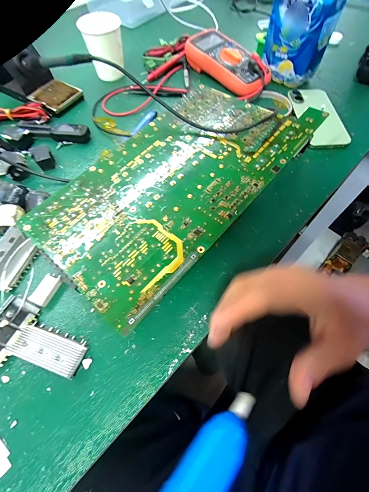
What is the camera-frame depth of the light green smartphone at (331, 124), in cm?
42.1
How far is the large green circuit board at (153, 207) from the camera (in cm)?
32.3
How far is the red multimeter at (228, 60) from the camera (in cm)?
47.4
